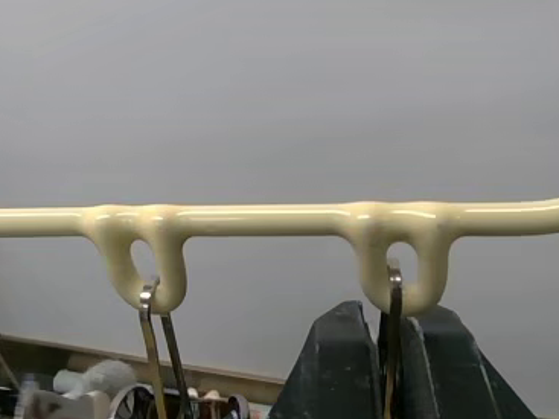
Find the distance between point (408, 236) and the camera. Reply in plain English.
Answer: Somewhere near 8.7 cm.
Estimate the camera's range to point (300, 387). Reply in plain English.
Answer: About 7.3 cm from the camera.
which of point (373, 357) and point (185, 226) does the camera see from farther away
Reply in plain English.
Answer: Point (185, 226), it's more distant.
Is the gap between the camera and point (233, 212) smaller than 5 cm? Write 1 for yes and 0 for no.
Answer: 0
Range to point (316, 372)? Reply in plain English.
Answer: About 7.5 cm.
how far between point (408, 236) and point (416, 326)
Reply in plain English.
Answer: It comes to 1.3 cm.
